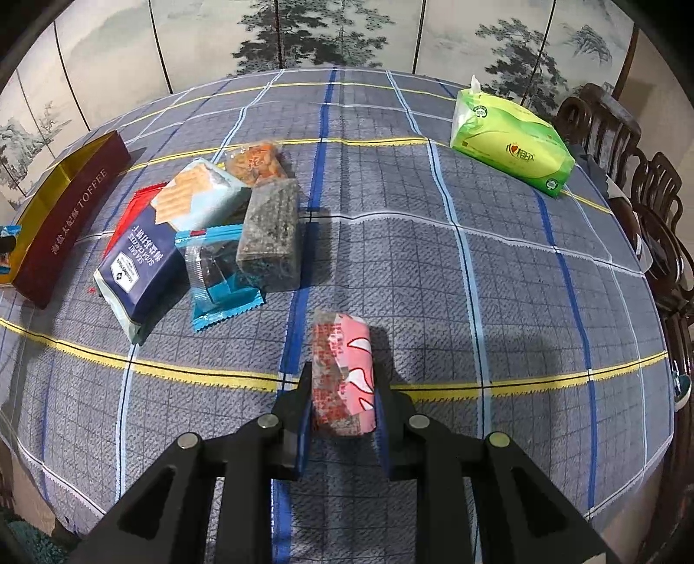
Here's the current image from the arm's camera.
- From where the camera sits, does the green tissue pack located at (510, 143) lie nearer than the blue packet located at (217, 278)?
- No.
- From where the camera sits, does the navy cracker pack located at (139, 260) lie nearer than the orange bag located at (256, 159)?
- Yes.
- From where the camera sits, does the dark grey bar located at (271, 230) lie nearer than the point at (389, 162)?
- Yes.
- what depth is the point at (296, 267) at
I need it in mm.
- 133 millimetres.
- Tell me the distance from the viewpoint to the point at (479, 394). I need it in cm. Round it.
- 12 centimetres.
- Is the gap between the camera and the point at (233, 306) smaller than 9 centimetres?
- No.
